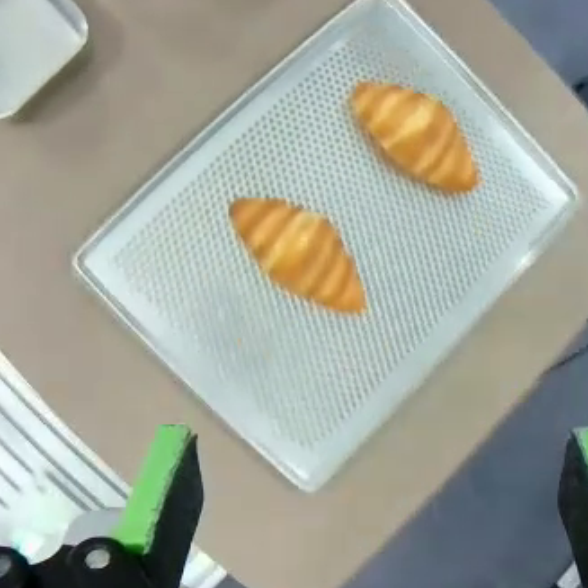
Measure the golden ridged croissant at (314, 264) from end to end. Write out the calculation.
True size ≈ 14.0 cm
Opposite edges: (248, 198), (360, 310)
Size in pixels = √((360 − 248)² + (310 − 198)²) = 158 px
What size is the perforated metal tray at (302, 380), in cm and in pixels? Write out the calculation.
True size ≈ 40.6 cm
Opposite edges: (186, 382), (481, 87)
Size in pixels = √((481 − 186)² + (382 − 87)²) = 417 px
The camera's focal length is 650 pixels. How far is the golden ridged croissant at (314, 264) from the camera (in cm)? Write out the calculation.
Depth = focal length × true size ÷ size in pixels = 650 × 14.0 ÷ 158 = 57.6 cm
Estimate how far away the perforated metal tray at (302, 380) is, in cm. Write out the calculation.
Depth = focal length × true size ÷ size in pixels = 650 × 40.6 ÷ 417 = 63.3 cm
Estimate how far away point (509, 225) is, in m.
0.644
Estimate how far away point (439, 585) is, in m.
1.539
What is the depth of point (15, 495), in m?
0.632
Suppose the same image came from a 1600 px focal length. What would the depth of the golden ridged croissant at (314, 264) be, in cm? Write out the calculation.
Depth = focal length × true size ÷ size in pixels = 1600 × 14.0 ÷ 158 = 141.8 cm
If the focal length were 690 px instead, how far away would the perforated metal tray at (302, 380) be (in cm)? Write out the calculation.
Depth = focal length × true size ÷ size in pixels = 690 × 40.6 ÷ 417 = 67.2 cm
